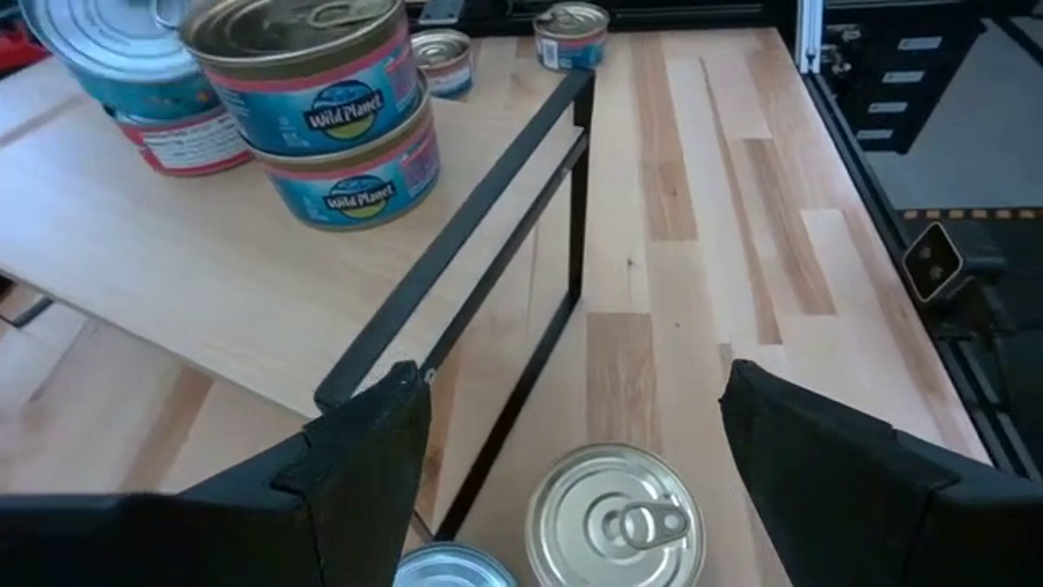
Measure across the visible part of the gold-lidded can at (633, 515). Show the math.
Physical span ≈ 8.6 cm
Opposite edges: (527, 515), (701, 515)
Apparent span = 701 − 527 = 174 px
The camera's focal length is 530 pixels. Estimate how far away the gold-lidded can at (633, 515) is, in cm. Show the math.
Depth = focal length × physical span / apparent span = 530 × 8.6 / 174 = 26.2 cm
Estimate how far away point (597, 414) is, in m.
0.340
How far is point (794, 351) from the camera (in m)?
0.358
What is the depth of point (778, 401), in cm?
8.5
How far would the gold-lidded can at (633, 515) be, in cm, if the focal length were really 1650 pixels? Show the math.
Depth = focal length × physical span / apparent span = 1650 × 8.6 / 174 = 81.6 cm
